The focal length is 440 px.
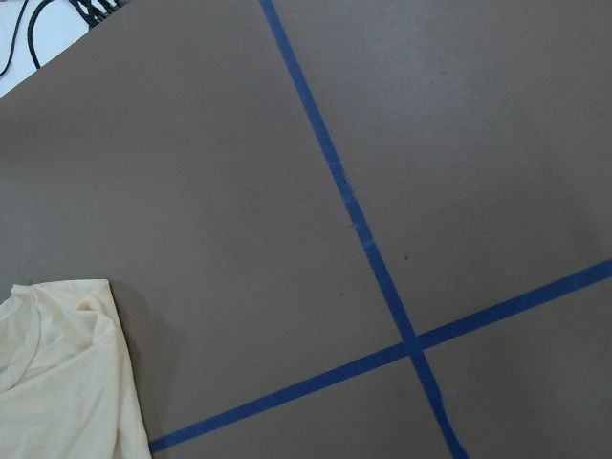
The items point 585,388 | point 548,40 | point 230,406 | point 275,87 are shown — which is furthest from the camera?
point 275,87

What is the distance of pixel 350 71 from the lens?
350 millimetres

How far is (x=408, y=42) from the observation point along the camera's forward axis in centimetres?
33.7

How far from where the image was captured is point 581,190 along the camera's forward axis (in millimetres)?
284

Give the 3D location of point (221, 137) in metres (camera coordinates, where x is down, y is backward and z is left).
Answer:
(-0.079, -0.384, 0.074)

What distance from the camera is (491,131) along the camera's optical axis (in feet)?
1.009

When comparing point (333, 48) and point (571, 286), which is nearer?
point (571, 286)

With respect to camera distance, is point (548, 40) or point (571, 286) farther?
point (548, 40)

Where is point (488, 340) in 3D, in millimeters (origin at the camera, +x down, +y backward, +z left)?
(74, -292, -119)

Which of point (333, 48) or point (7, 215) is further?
point (7, 215)

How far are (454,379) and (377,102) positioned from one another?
20.7 centimetres

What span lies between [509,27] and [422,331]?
224 mm

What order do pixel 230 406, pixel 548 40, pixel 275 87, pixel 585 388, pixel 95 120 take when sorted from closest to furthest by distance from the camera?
pixel 585 388
pixel 548 40
pixel 230 406
pixel 275 87
pixel 95 120

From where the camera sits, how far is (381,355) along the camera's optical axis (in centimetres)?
31.4

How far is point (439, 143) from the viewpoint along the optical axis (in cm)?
31.9

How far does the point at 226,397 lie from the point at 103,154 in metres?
0.256

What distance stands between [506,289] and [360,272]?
99 millimetres

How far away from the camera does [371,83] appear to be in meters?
0.343

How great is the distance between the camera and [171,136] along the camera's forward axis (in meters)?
0.402

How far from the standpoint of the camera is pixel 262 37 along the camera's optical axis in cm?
38.2

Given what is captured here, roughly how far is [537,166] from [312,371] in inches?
8.40

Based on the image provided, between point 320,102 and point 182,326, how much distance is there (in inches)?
8.57

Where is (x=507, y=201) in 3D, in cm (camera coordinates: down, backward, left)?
(-1.8, -29.8, -13.5)
